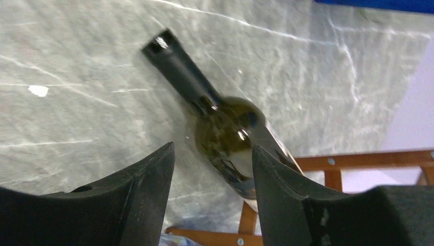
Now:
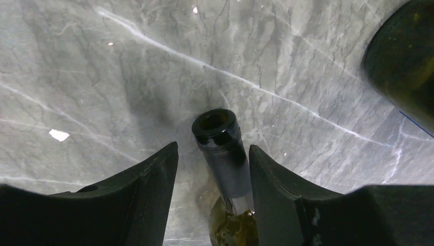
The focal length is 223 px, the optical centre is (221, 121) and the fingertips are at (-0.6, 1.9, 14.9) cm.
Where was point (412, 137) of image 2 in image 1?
[348, 29]
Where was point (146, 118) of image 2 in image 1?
[102, 57]
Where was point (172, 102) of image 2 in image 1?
[117, 36]
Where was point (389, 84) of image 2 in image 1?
out of view
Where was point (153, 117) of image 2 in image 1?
[108, 55]
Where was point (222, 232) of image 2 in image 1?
[209, 144]
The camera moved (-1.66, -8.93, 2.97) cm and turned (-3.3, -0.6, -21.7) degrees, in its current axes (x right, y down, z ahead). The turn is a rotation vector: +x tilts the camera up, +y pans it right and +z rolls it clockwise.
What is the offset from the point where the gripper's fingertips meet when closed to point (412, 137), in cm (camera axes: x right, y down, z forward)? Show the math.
Match in image 1: (348, 29)
Lens distortion: small
Corrected for the turn = (348, 29) rotated by (3.3, 0.6, 21.7) degrees = (382, 69)
Parallax in y = 69 - 137 = -68 px
Pixels from centre = 69 - 121 = -52 px
Depth = (focal length · move down - pixels from centre · move ahead) / parallax = (223 · (-8.93) - (-52) · 2.97) / (-68) = (-1991.39 - (-154.44)) / (-68) = -1836.95 / (-68) = 27.0 cm
Right of the camera ≈ 23.6 cm
Down from the camera ≈ 1.9 cm
From the fingertips = (right, down, depth) - fingertips = (23.6, 1.9, 27.0) - (-0.6, 1.9, 14.9) = (24.2, 0.0, 12.1) cm
Between the fingers? no
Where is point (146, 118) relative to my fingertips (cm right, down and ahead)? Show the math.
Match in image 1: (102, 57)
Lens distortion: small
Corrected for the turn = (102, 57) rotated by (3.3, 0.6, 21.7) degrees = (137, 3)
Parallax in y = 3 - 118 = -115 px
Pixels from centre = 3 - 121 = -118 px
Depth = (focal length · move down - pixels from centre · move ahead) / parallax = (223 · (-8.93) - (-118) · 2.97) / (-115) = (-1991.39 - (-350.46)) / (-115) = -1640.93 / (-115) = 14.3 cm
Right of the camera = (x - centre x) · depth / focal length = (146 - 221) · 14.3 / 223 = -4.8 cm
Down from the camera = (y - centre y) · depth / focal length = (118 - 121) · 14.3 / 223 = -0.2 cm
From the fingertips = (right, down, depth) - fingertips = (-4.8, -0.2, 14.3) - (-0.6, 1.9, 14.9) = (-4.2, -2.1, -0.6) cm
Between the fingers? no
